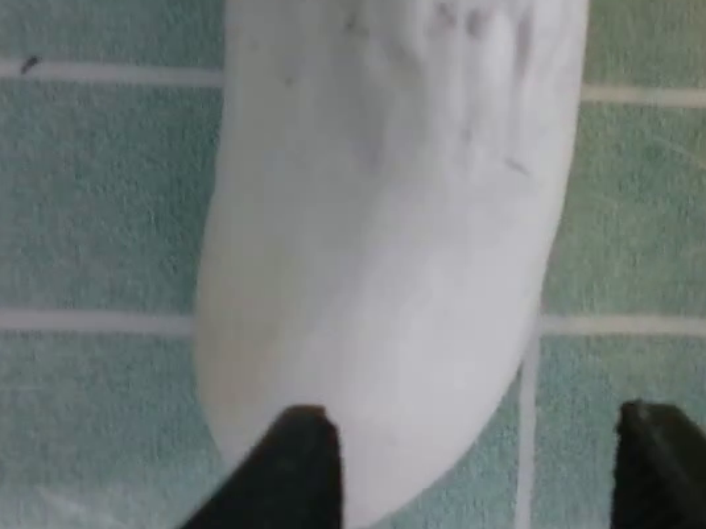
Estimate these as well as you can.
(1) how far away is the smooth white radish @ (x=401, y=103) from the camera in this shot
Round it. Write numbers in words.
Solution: Six inches
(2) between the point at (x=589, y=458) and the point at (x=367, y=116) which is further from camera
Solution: The point at (x=589, y=458)
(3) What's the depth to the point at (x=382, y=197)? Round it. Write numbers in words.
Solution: Six inches
